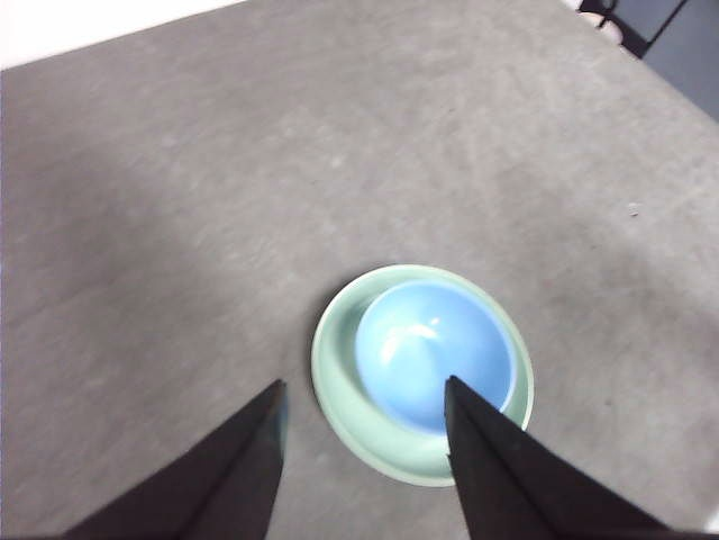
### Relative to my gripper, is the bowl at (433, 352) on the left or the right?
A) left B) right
B)

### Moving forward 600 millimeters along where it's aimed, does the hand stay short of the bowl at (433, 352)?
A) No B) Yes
A)

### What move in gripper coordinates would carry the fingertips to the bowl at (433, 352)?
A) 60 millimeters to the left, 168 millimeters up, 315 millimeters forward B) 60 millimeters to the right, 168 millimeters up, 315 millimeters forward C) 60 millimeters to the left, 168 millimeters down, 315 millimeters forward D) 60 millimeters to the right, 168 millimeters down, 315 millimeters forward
D)

